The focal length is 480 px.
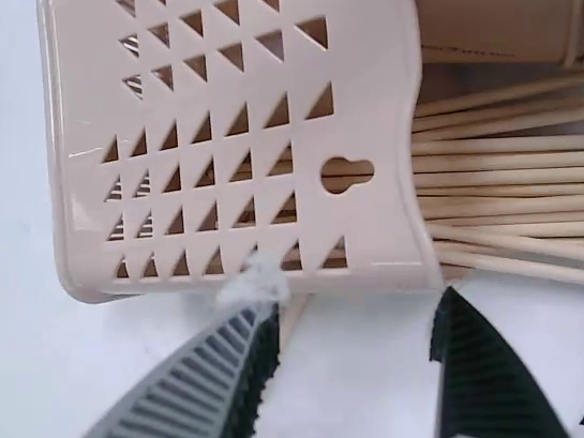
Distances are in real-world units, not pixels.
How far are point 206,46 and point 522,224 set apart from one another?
14.0cm

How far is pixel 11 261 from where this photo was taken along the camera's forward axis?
362mm

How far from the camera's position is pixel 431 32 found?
6.22 inches

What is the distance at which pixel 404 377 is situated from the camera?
0.221 metres

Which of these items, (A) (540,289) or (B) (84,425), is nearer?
(A) (540,289)

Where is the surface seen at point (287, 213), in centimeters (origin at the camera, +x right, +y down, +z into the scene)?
(-0.1, -0.2, 16.5)

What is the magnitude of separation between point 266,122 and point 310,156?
21 millimetres

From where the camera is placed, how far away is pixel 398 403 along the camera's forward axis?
222mm

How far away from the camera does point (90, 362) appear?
32.6 centimetres

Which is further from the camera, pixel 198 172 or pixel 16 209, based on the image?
pixel 16 209

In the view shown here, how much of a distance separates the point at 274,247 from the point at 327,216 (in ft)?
0.075

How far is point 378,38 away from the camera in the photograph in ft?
0.478

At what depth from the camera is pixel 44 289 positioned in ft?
1.132

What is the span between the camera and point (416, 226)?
0.143 metres

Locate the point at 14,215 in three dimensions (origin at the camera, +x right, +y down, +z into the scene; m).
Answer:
(-0.200, -0.002, 0.357)

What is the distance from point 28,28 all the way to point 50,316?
7.80 inches

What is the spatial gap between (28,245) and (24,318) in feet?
0.178

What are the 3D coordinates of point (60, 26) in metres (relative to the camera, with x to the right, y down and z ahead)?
(-0.098, -0.082, 0.210)

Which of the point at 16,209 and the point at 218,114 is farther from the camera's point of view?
the point at 16,209

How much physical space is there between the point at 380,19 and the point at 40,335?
12.73 inches

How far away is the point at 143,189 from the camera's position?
7.84 inches
